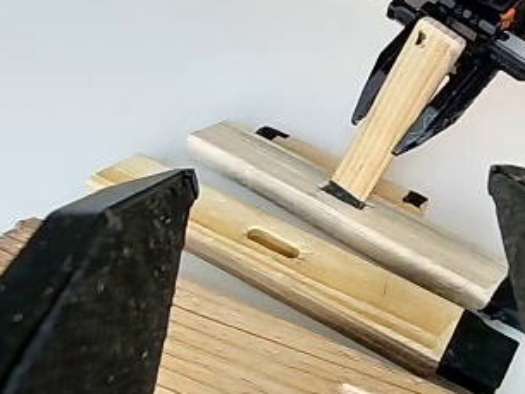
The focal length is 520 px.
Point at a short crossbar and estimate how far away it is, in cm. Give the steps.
Location: (393, 107)
Opposite edges: (347, 191), (445, 27)
Size in the image = √((445 - 347)² + (191 - 27)²) = 191 px
Physical size ≈ 10.5 cm
Depth = focal length × physical size / size in the image = 520 × 10.5 / 191 = 28.6 cm
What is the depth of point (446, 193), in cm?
36.3
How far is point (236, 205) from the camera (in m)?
0.282
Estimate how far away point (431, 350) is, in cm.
23.4
